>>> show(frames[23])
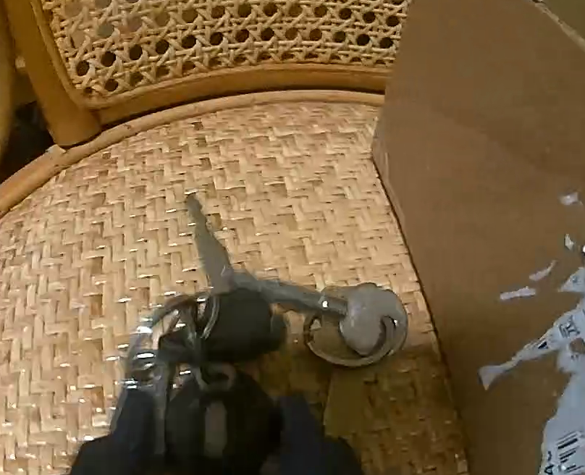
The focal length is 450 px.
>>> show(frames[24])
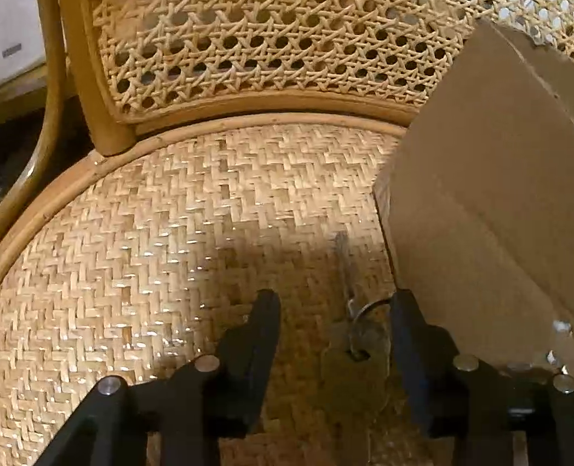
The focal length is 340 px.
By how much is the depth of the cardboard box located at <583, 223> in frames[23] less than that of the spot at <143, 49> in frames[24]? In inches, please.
1.6 in.
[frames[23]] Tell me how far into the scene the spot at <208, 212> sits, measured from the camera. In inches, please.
~7.0 in.
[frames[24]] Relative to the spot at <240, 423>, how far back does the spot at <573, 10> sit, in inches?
~1.9 in.
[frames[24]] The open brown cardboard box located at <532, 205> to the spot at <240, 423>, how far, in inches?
~3.8 in.
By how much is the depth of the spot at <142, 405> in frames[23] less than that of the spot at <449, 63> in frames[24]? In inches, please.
2.8 in.
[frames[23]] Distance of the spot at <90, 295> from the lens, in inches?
~5.8 in.
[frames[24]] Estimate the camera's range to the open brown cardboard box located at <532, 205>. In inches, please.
~3.0 in.
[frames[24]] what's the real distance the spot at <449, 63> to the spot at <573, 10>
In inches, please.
~4.1 in.
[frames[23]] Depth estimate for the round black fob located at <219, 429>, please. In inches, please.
~3.9 in.
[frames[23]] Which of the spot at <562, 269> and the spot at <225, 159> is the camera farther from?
The spot at <225, 159>.
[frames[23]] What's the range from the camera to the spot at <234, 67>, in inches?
~8.9 in.
